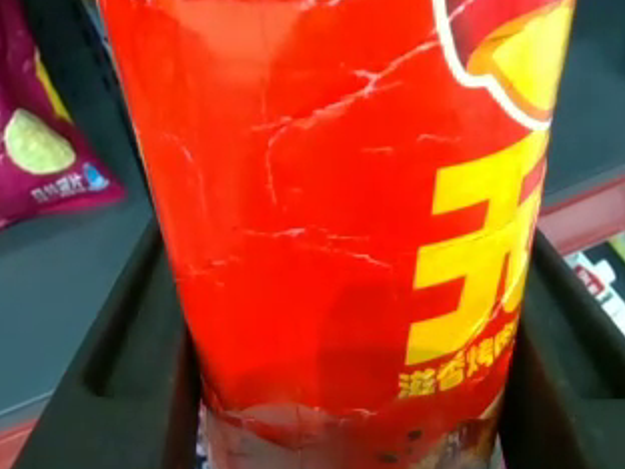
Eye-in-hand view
What's the camera depth reading for the point at [577, 61]?
53.9 centimeters
depth from camera for the point at [17, 77]
47.8 centimeters
Range to the point at [581, 87]?
52.1 centimeters
camera to the point at [583, 213] longer than camera to the point at [51, 25]? Return a boolean.
False
From this vantage point, how far off is the point at [609, 159]?
46.5 centimeters
What distance separates the point at [71, 189] from the camera?
49.2 centimeters
